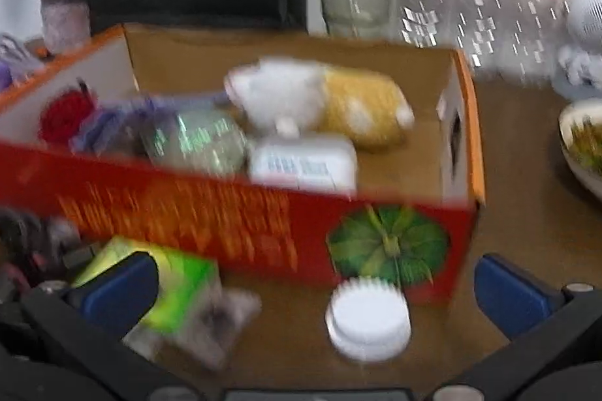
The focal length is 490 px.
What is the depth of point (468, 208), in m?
0.21
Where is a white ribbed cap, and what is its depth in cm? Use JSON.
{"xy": [369, 321], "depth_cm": 21.6}
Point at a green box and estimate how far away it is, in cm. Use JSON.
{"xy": [176, 289], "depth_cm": 22.7}
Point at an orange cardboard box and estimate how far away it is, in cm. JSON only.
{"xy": [212, 214], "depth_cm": 24.3}
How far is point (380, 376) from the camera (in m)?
0.21
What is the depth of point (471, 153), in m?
0.25
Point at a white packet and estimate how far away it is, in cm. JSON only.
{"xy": [303, 165], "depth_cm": 28.3}
